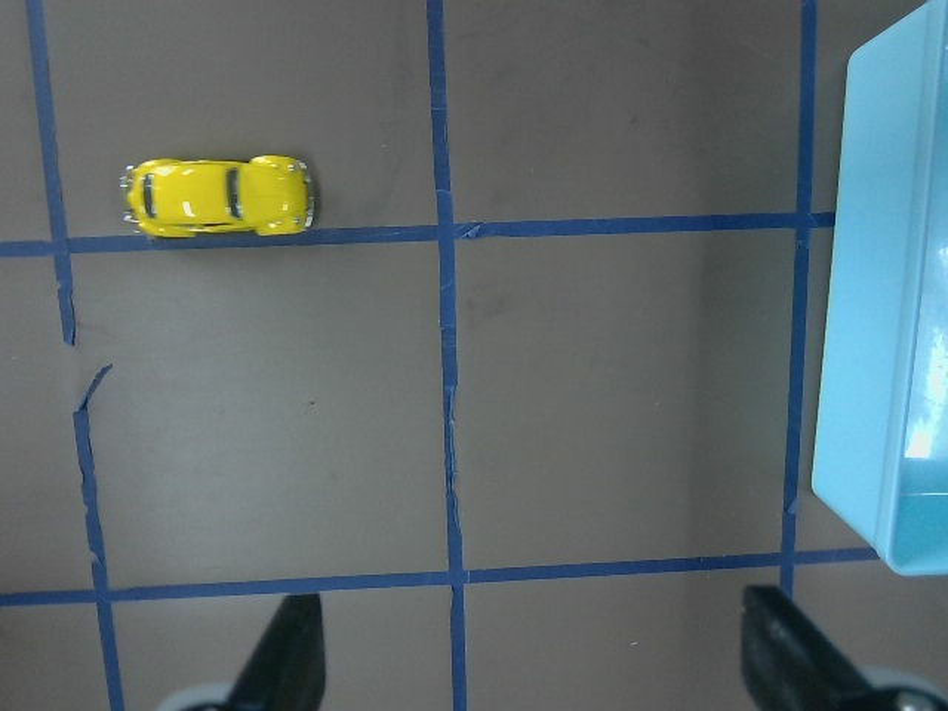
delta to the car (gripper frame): 7.6 inches to the left / 4.8 inches up / 10.4 inches forward.
